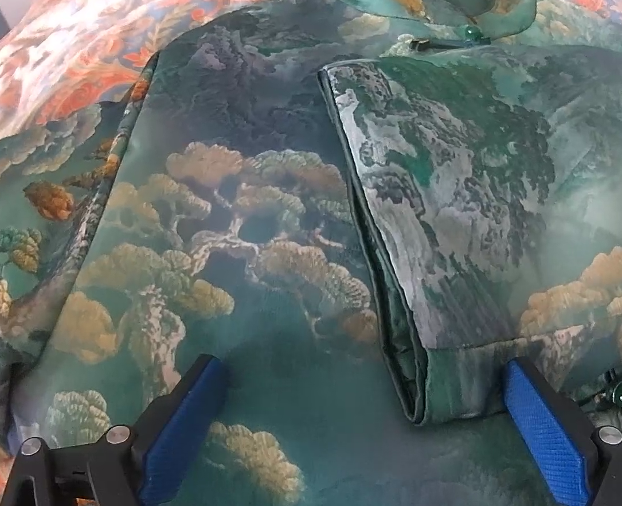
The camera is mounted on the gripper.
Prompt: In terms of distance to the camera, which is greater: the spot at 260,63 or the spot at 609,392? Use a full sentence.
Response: Between the spot at 260,63 and the spot at 609,392, the one lying at greater depth is the spot at 260,63.

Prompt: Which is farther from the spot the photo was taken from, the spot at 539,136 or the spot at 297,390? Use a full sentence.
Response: When the spot at 539,136 and the spot at 297,390 are compared by camera distance, the farther is the spot at 539,136.

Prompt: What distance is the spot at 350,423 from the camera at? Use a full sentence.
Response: The spot at 350,423 sits 91 mm from the camera.

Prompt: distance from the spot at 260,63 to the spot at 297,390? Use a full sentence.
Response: Between the spot at 260,63 and the spot at 297,390, the distance is 170 mm.

